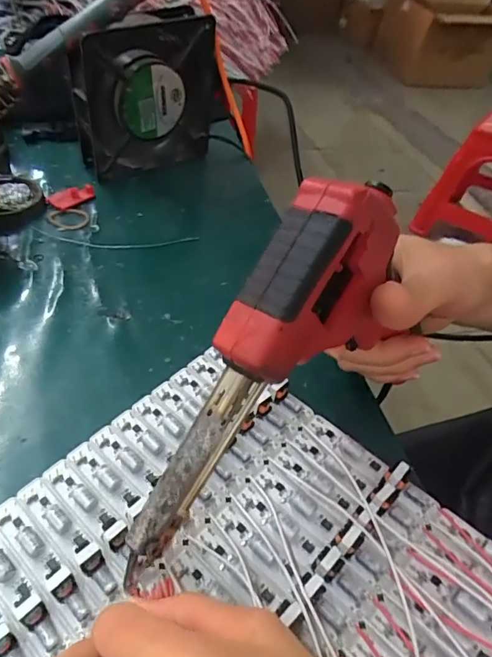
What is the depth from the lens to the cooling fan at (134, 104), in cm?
43.0
